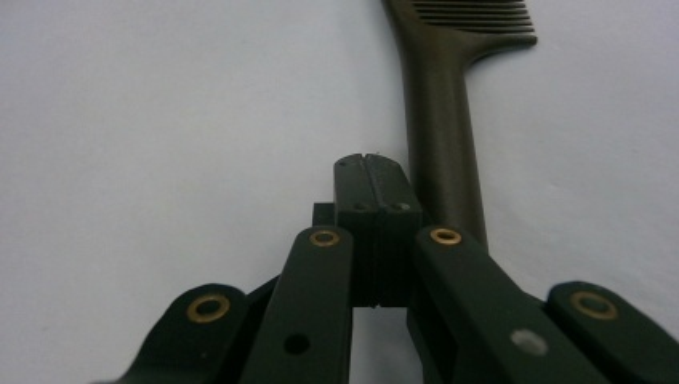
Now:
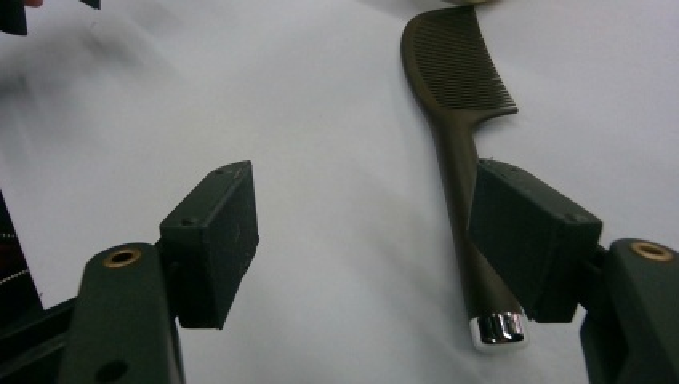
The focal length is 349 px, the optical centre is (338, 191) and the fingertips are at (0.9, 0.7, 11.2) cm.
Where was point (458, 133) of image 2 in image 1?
[441, 72]
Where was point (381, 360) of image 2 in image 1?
out of view
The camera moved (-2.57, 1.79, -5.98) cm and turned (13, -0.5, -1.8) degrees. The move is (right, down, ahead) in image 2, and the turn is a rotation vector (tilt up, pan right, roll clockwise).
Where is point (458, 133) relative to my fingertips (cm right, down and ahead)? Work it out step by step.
Same point in image 1: (441, 72)
Lens distortion: small
Corrected for the turn = (441, 72) rotated by (-13, 0.5, 1.8) degrees = (442, 158)
Parallax in y = 158 − 133 = 25 px
Pixels from centre = 158 − 191 = -33 px
Depth = (focal length × move down − pixels from centre × move ahead) ÷ parallax = (349 × 1.79 − (-33) × (-5.98)) ÷ 25 = (624.71 − 197.34) ÷ 25 = 427.37 ÷ 25 = 17.1 cm
Right of the camera = (x − centre x) × depth ÷ focal length = (458 − 338) × 17.1 ÷ 349 = 5.9 cm
Down from the camera = (y − centre y) × depth ÷ focal length = (133 − 191) × 17.1 ÷ 349 = -2.8 cm
From the fingertips = (right, down, depth) − fingertips = (5.9, -2.8, 17.1) − (0.9, 0.7, 11.2) = (5.0, -3.5, 5.9) cm
Between the fingers? no
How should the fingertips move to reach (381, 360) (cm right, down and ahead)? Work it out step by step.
Same point in image 1: out of view, so can't triangulate
Estimated depth ≈ 13.8 cm
Right of the camera = (x − centre x) × depth ÷ focal length = (381 − 338) × 13.8 ÷ 349 = 1.7 cm
Down from the camera = (y − centre y) × depth ÷ focal length = (360 − 191) × 13.8 ÷ 349 = 6.7 cm
From the fingertips = (right, down, depth) − fingertips = (1.7, 6.7, 13.8) − (0.9, 0.7, 11.2) = (0.8, 6.0, 2.6) cm
Between the fingers? no
